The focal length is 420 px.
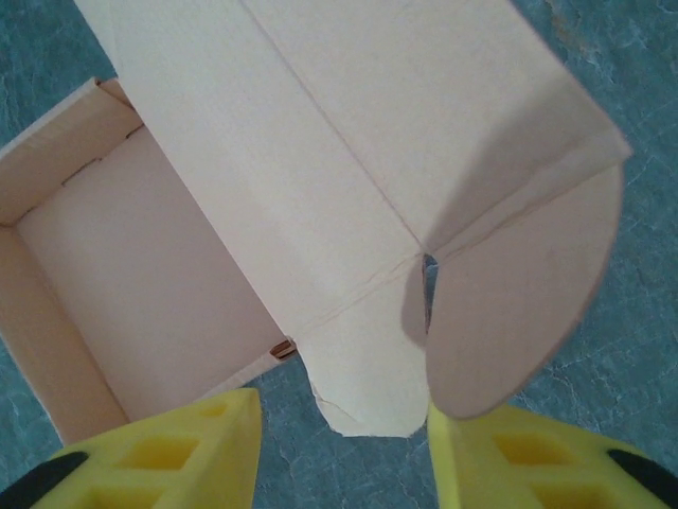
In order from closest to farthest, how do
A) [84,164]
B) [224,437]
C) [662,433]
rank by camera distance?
[224,437]
[662,433]
[84,164]

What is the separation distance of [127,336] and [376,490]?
15.4cm

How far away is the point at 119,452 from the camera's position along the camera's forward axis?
2.54 inches

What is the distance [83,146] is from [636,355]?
0.941ft

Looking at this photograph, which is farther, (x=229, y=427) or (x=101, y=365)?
(x=101, y=365)

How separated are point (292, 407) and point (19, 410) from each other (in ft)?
0.533

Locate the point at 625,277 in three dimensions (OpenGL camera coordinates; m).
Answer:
(0.129, -0.012, -0.187)

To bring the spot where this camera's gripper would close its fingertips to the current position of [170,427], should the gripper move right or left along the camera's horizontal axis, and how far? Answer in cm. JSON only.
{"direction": "left", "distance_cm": 3.1}

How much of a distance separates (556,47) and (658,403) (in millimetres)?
169

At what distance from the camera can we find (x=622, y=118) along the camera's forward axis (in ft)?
0.615

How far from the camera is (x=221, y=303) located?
21.6 cm

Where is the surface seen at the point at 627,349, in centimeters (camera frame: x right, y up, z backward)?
(12.9, -4.5, -18.7)

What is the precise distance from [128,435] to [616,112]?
22.1cm

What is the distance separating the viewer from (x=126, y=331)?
226mm

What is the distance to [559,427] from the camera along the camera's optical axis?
0.071m

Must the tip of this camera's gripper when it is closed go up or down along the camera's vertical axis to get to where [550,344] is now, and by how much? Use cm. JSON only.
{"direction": "up", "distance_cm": 2.2}

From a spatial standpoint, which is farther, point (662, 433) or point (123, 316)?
point (123, 316)

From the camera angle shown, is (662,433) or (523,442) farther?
(662,433)

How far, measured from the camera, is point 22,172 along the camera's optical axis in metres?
0.203

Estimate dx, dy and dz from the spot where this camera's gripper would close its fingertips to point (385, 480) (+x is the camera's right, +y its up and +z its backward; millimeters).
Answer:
(20, -78, -110)

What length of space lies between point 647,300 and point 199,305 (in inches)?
8.51

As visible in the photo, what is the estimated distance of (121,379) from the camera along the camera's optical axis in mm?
226

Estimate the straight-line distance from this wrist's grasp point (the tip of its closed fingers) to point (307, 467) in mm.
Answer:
139

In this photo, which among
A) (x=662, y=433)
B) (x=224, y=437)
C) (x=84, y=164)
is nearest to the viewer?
(x=224, y=437)

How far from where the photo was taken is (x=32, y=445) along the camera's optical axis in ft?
0.768

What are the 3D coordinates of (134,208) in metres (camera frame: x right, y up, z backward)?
(-0.114, 0.023, -0.225)

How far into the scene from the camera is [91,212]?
229mm
